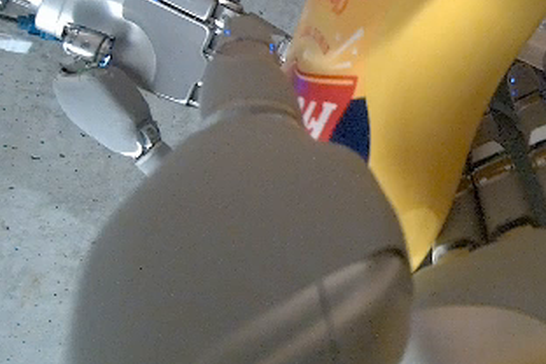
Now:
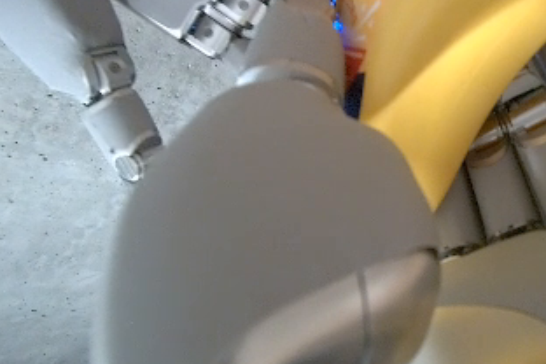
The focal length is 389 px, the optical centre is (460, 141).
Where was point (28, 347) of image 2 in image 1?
out of view
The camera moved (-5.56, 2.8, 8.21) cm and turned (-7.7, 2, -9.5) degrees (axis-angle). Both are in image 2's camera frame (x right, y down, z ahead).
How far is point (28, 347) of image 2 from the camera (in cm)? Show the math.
In image 1: out of view, so can't triangulate
Depth by eye ~ 88.9 cm
